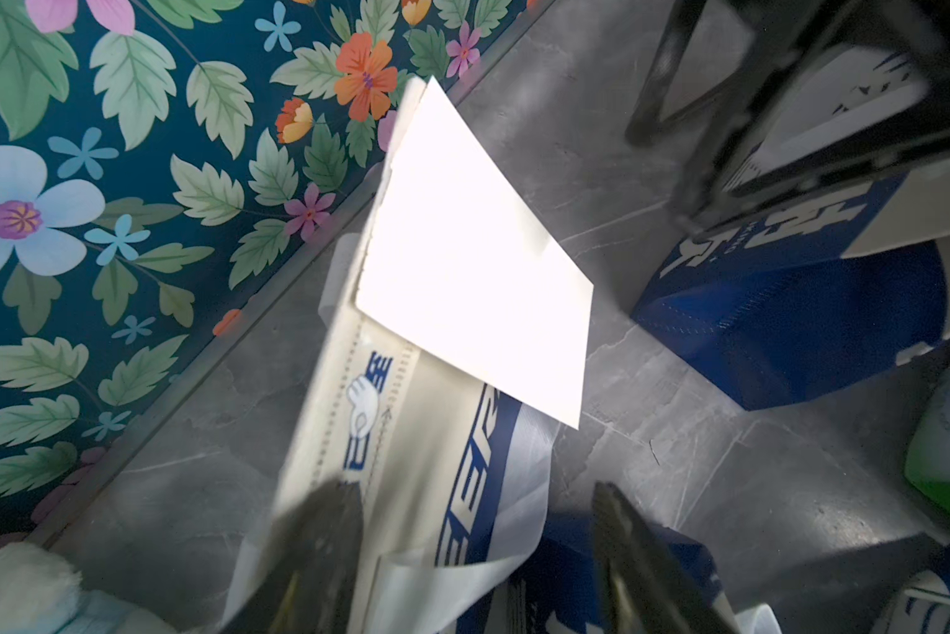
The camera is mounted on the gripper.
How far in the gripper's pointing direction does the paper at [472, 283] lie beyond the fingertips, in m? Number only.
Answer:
0.067
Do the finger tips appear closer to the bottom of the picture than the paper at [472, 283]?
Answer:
yes
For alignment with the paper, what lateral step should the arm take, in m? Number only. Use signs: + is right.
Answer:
-0.004
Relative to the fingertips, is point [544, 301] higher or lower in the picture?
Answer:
higher
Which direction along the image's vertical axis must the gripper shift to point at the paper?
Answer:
up
